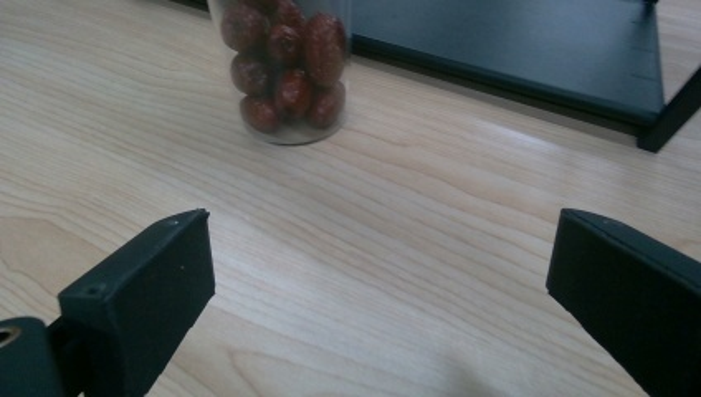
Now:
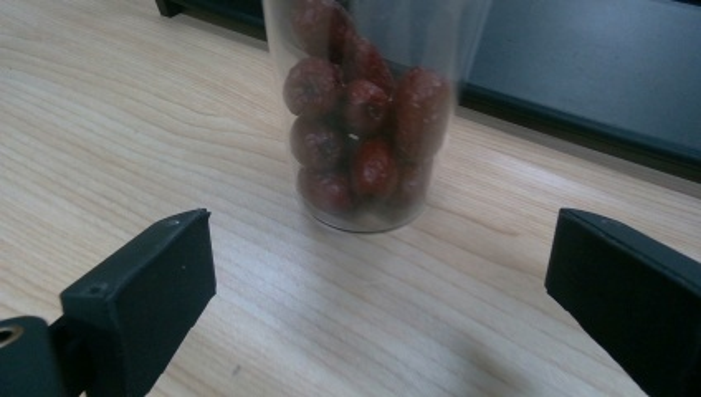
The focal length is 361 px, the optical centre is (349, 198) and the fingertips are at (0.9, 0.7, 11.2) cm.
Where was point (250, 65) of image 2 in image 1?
[209, 34]
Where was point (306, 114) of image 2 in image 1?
[238, 47]
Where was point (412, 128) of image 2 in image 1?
[315, 56]
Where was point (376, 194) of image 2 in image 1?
[292, 107]
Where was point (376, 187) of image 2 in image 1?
[291, 101]
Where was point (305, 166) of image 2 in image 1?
[243, 94]
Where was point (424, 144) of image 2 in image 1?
[325, 70]
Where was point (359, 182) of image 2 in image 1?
[280, 99]
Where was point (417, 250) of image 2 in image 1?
[331, 156]
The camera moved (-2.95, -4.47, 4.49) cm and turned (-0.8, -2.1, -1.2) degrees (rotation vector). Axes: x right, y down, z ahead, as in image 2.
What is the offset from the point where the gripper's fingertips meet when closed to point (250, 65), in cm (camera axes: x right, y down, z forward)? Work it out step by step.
Match in image 1: (209, 34)
Lens distortion: small
With the camera's turn undone = (209, 34) rotated by (0.8, 2.1, 1.2) degrees = (227, 27)
Parallax in y = 27 - 65 = -38 px
Pixels from centre = 27 - 198 = -171 px
Depth = (focal length × move down - pixels from centre × move ahead) / parallax = (361 × (-4.47) - (-171) × 4.49) / (-38) = (-1613.67 - (-767.79)) / (-38) = -845.88 / (-38) = 22.3 cm
Right of the camera = (x - centre x) × depth / focal length = (250 - 349) × 22.3 / 361 = -6.1 cm
Down from the camera = (y - centre y) × depth / focal length = (65 - 198) × 22.3 / 361 = -8.2 cm
Offset = (right, down, depth) - fingertips = (-6.1, -8.2, 22.3) - (0.9, 0.7, 11.2) = (-7.0, -8.9, 11.1) cm
Is that point where the fingertips would close? no
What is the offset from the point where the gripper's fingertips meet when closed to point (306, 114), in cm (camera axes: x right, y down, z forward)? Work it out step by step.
Match in image 1: (238, 47)
Lens distortion: small
With the camera's turn undone = (238, 47) rotated by (0.8, 2.1, 1.2) degrees = (255, 40)
Parallax in y = 40 - 114 = -74 px
Pixels from centre = 40 - 198 = -158 px
Depth = (focal length × move down - pixels from centre × move ahead) / parallax = (361 × (-4.47) - (-158) × 4.49) / (-74) = (-1613.67 - (-709.42)) / (-74) = -904.25 / (-74) = 12.2 cm
Right of the camera = (x - centre x) × depth / focal length = (306 - 349) × 12.2 / 361 = -1.5 cm
Down from the camera = (y - centre y) × depth / focal length = (114 - 198) × 12.2 / 361 = -2.8 cm
Offset = (right, down, depth) - fingertips = (-1.5, -2.8, 12.2) - (0.9, 0.7, 11.2) = (-2.4, -3.5, 1.0) cm
Is that point where the fingertips would close? no
